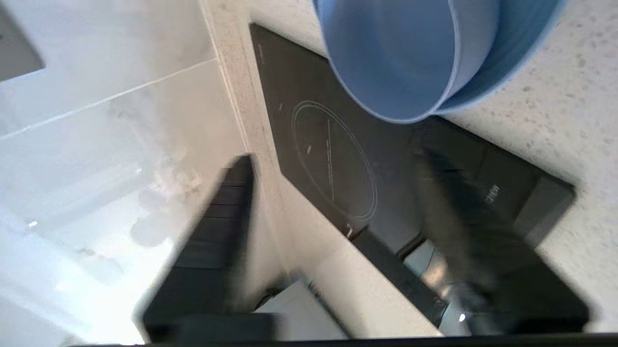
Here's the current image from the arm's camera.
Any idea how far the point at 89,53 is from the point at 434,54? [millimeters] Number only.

436

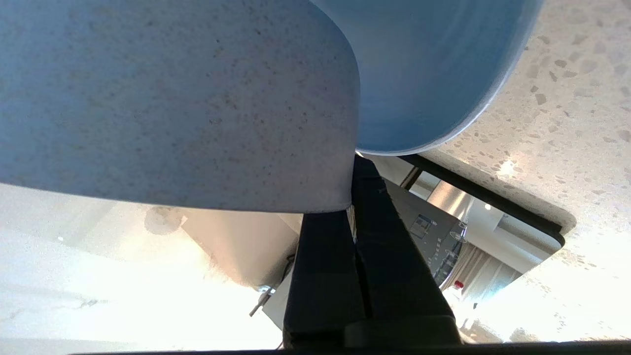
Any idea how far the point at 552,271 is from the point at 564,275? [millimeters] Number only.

7

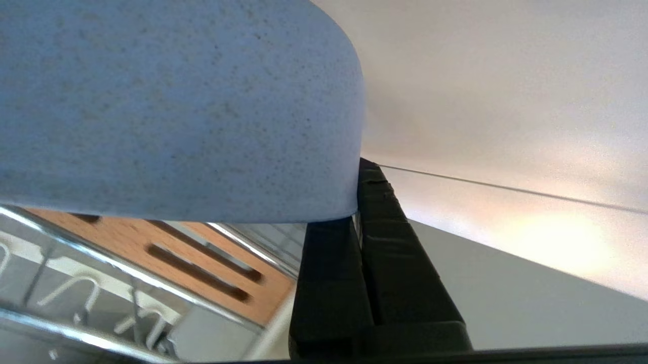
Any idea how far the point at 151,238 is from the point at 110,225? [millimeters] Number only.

25

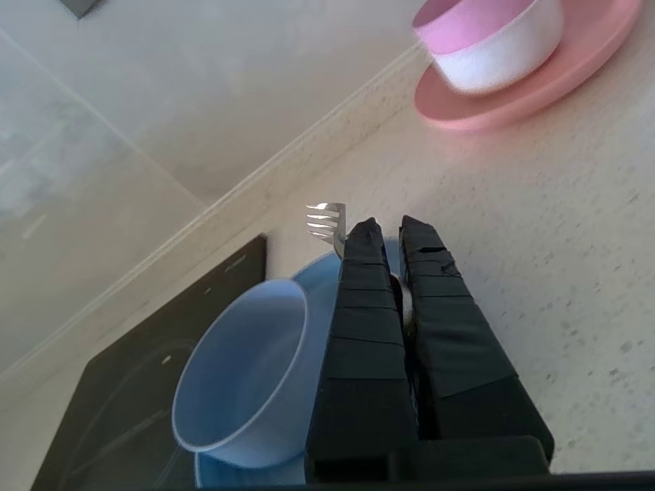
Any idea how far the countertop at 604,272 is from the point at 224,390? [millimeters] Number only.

240

